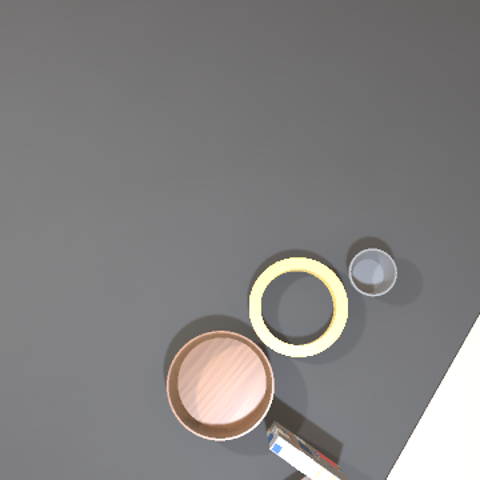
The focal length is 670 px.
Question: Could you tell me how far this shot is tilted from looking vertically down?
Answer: 8°.

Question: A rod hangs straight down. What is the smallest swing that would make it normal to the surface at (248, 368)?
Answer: 0°.

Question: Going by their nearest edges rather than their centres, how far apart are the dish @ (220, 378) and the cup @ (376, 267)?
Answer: 11.0 cm.

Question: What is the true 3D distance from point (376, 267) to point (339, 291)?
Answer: 5.2 cm.

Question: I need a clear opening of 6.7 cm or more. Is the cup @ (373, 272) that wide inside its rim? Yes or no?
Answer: No.

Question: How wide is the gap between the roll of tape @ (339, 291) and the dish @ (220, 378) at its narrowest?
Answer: 0.7 cm.

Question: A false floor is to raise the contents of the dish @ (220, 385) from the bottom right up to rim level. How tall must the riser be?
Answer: 3.7 cm.

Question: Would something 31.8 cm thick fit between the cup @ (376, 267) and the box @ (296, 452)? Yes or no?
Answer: No.

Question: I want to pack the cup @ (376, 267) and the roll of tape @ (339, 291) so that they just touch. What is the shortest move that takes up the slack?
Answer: 0.8 cm.

